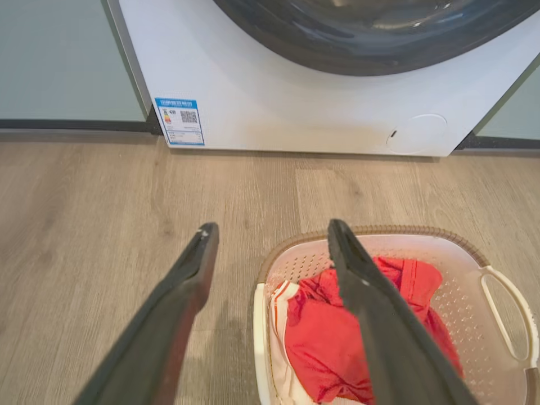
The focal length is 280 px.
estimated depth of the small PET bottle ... Small PET bottle not visible.
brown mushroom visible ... No.
distance from camera to the blue label ... 49.4 centimeters.
